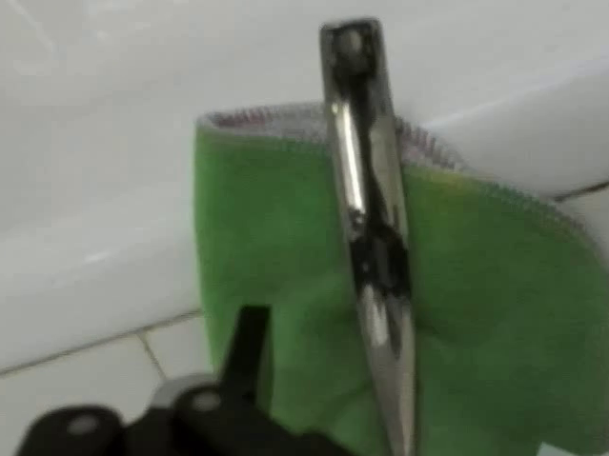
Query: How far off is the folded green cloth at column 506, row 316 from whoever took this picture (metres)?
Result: 0.180 m
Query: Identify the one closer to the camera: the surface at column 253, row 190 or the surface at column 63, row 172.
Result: the surface at column 253, row 190
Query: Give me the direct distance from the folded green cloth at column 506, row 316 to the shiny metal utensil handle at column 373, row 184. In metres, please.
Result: 0.053 m
